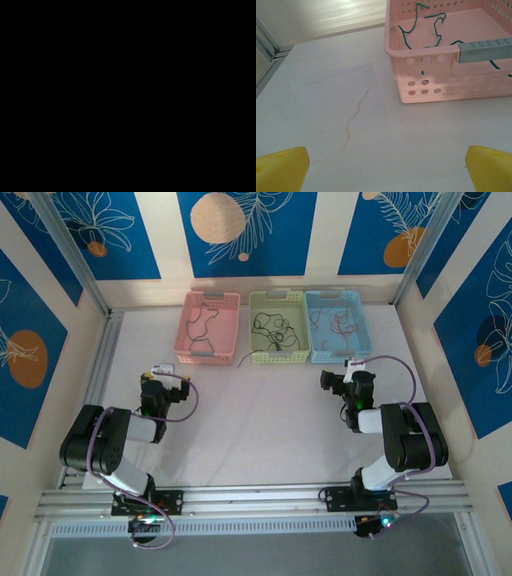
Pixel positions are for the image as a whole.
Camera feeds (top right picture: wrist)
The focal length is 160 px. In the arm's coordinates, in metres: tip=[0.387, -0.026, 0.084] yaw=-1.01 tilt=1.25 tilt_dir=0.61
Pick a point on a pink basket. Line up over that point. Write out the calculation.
Pink basket: at (448, 85)
Where the gripper would land: (398, 188)
Offset right in the picture ≈ 0.064 m
Offset up in the picture ≈ 0.089 m
Picture right, in the arm's axes = (cos(yaw), sin(yaw)) = (cos(-1.01), sin(-1.01)) = (0.532, -0.847)
Picture up, in the arm's axes = (-sin(yaw), cos(yaw)) = (0.847, 0.532)
Move = offset right × picture right + offset up × picture up = 0.064 × (0.532, -0.847) + 0.089 × (0.847, 0.532) = (0.109, -0.007) m
Goal = tip + move = (0.387, -0.026) + (0.109, -0.007) = (0.496, -0.033) m
Length of the move = √(0.109² + (-0.007)²) = 0.109 m
Lined up already (within 0.02 m)? 0.109 ≥ 0.02, so no
